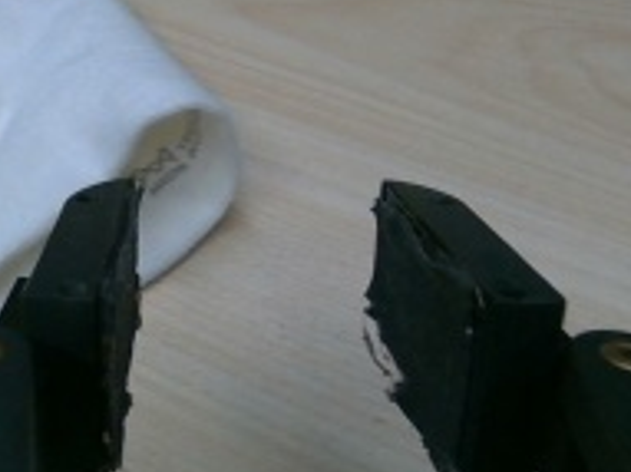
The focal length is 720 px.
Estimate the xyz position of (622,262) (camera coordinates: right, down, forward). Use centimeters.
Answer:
(6.2, 0.5, 16.1)

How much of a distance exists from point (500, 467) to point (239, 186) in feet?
0.352

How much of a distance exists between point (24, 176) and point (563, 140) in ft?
0.403

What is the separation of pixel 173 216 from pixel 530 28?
0.108m

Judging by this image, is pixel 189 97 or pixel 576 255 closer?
pixel 189 97

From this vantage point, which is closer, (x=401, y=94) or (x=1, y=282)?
(x=1, y=282)

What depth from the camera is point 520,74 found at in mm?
188

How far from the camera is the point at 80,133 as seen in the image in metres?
0.142

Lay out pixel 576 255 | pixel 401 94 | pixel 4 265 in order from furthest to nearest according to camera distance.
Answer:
pixel 401 94 > pixel 576 255 > pixel 4 265

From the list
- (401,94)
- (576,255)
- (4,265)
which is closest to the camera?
(4,265)

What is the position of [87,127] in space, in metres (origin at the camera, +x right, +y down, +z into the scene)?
(-0.047, -0.022, 0.142)

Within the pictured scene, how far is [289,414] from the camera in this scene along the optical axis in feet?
0.463

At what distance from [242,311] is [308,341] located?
0.049 feet

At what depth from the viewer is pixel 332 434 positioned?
0.457 feet

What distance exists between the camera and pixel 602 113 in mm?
182

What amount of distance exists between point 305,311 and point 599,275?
6.0 centimetres

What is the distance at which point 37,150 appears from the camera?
0.474ft

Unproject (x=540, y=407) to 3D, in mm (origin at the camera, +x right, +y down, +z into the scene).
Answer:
(20, 16, 71)

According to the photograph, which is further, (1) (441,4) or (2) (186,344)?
(1) (441,4)

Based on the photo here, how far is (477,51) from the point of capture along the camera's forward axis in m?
0.192

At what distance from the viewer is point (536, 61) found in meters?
0.191

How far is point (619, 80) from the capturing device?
18.8 cm

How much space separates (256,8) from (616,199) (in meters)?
0.104
